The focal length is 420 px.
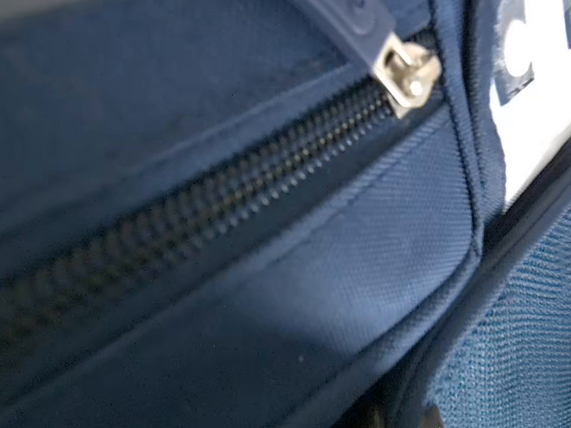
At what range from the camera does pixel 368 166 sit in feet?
0.248

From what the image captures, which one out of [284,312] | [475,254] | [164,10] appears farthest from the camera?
[475,254]

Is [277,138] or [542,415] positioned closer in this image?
[277,138]

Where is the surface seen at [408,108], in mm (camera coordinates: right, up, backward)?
(24, 19, -78)

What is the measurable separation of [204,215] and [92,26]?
25mm

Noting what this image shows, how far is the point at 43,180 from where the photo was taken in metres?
0.058

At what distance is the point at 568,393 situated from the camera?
0.406ft

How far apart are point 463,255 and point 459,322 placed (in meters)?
0.016

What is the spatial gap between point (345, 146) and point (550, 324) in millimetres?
90

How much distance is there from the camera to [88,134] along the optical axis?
58 mm

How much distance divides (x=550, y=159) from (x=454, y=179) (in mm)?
60

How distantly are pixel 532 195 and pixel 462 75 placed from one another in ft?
0.181

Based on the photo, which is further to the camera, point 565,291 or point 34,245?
point 565,291

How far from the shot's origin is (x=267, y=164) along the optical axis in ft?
0.219

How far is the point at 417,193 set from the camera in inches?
3.32

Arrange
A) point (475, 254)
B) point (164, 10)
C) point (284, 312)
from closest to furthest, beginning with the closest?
point (164, 10) < point (284, 312) < point (475, 254)

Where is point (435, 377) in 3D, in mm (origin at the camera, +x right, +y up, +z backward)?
(34, -35, -92)

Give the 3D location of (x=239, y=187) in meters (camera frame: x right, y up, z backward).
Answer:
(-0.006, 0.004, -0.066)

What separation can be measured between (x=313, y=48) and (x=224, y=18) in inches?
0.54

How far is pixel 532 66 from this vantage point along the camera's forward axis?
0.105 m

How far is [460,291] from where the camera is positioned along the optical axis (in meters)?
0.099

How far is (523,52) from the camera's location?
100 millimetres

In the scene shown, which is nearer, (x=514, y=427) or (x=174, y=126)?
(x=174, y=126)
